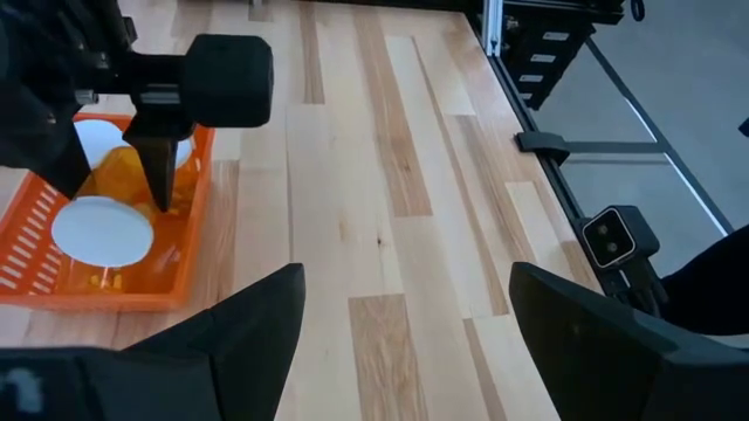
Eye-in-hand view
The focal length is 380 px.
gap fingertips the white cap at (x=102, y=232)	18 cm
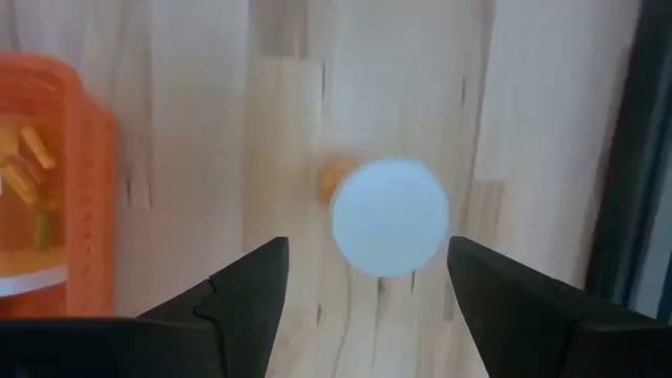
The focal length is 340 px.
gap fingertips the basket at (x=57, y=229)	15 cm
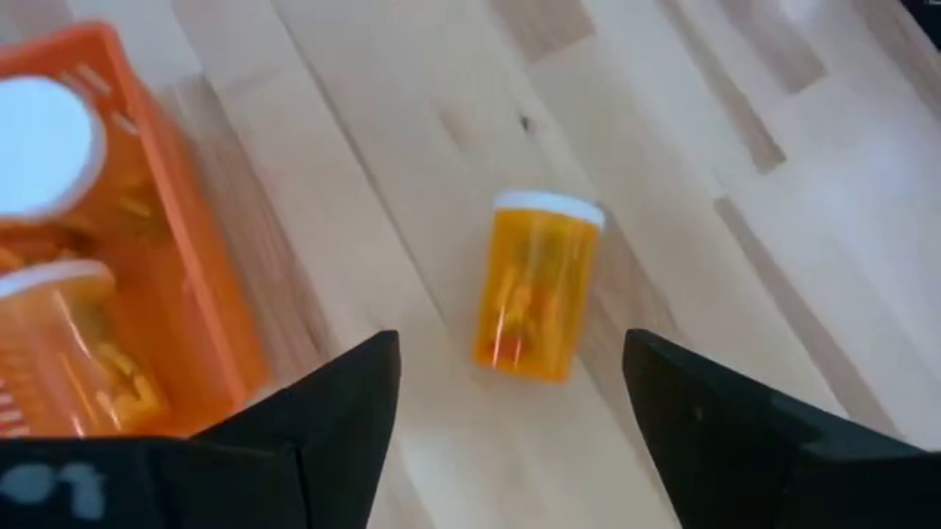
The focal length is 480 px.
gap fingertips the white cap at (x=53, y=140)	16 cm
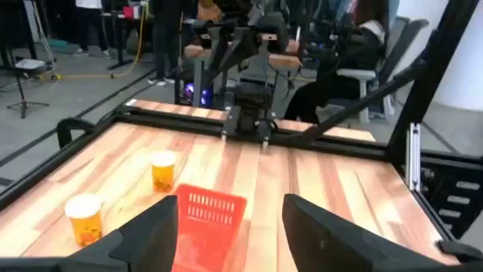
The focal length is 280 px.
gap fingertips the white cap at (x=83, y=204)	33 cm
